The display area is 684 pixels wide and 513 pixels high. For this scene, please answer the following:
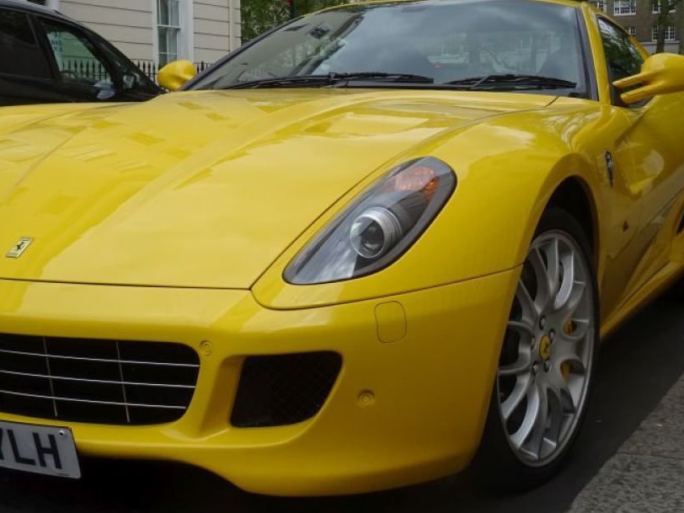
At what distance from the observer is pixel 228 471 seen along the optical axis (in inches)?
85.9

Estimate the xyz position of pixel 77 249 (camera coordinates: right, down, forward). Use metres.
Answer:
(-0.59, -0.01, 2.37)

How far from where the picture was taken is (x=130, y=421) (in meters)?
2.24

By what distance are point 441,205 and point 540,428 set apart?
69 centimetres

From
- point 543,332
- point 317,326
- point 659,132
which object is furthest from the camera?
point 659,132

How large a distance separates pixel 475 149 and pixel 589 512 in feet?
2.95

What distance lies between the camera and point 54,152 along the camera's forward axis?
2869 mm

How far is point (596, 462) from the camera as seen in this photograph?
9.83 ft

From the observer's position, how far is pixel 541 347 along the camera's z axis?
2709 mm

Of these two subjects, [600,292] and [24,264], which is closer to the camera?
[24,264]

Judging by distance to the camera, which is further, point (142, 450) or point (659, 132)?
point (659, 132)

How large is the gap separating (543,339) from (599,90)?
1.16 metres

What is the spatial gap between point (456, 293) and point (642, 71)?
72.0 inches

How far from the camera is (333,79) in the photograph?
3812 mm

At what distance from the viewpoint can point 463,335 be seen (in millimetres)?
2297

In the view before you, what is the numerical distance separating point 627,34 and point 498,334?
2.81 m

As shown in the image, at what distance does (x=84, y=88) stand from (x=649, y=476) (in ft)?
20.7

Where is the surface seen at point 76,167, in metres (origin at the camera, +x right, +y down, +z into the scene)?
(-0.70, -0.23, 2.76)

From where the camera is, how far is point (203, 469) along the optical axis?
7.95ft

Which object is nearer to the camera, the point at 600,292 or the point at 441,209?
the point at 441,209

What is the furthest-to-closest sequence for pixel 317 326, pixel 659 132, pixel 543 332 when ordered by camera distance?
1. pixel 659 132
2. pixel 543 332
3. pixel 317 326

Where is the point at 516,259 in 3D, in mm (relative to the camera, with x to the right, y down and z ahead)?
(397, 7, 2450)

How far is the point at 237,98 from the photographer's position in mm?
3568
